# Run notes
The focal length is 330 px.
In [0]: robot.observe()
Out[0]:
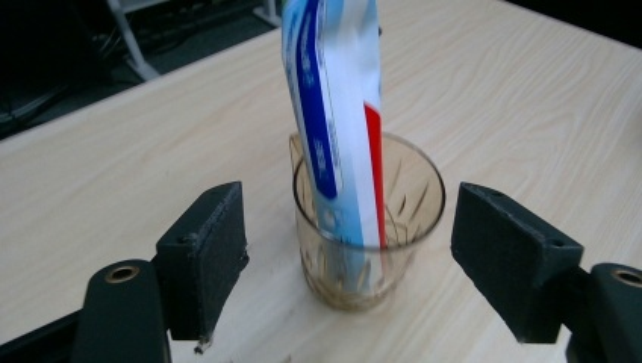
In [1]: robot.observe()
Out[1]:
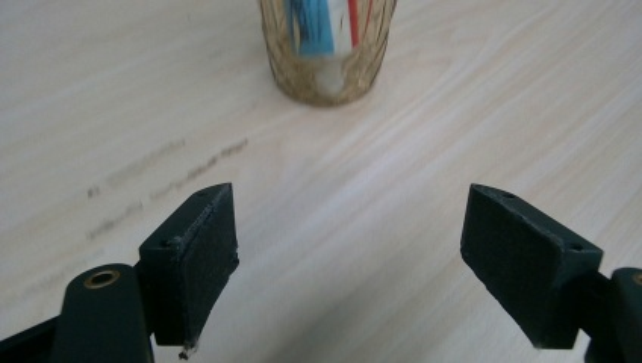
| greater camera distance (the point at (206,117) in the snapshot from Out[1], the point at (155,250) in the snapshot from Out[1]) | The point at (206,117) in the snapshot from Out[1]. |
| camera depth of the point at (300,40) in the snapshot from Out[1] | 16.8 cm. |
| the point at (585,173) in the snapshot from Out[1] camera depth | 18.0 cm. |
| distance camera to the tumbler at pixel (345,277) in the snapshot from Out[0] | 18.5 cm. |
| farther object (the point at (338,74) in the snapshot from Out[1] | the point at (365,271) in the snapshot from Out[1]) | The point at (338,74) in the snapshot from Out[1]. |
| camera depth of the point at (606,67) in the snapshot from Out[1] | 22.4 cm. |
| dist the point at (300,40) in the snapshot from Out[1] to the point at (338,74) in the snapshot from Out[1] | 2.9 cm. |
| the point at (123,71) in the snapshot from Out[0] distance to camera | 149.6 cm. |
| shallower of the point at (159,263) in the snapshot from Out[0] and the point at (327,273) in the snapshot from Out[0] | The point at (159,263) in the snapshot from Out[0]. |
